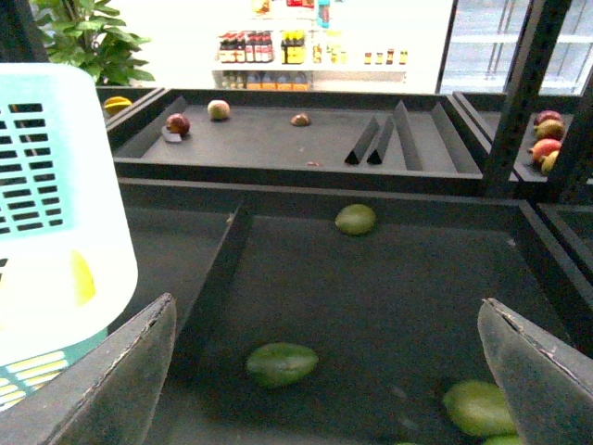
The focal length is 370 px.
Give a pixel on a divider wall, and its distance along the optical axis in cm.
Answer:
(218,279), 67.3 cm

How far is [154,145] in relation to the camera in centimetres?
121.0

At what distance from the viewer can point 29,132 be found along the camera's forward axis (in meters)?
0.342

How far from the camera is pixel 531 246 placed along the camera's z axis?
28.78 inches

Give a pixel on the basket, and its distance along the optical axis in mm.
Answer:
(56, 213), 399 mm

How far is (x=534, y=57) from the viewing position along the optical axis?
0.682 m

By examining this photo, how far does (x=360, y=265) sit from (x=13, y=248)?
56.7 cm

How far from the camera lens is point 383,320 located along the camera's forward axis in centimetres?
63.2

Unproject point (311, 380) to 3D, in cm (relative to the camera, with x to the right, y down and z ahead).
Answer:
(2.2, 22.4, 53.6)

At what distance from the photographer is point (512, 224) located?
0.799 meters

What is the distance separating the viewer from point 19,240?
1.287ft

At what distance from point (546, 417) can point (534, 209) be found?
90.1 cm

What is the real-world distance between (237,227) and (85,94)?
50.3 centimetres

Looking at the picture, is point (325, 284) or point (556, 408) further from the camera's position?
point (325, 284)

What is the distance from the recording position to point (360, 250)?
0.786 m

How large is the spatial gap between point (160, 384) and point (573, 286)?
72.1 cm

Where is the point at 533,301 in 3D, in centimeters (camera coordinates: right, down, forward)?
(43.0, 13.6, 66.6)

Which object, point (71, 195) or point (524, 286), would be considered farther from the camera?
point (524, 286)

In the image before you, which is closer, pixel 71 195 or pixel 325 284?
pixel 71 195
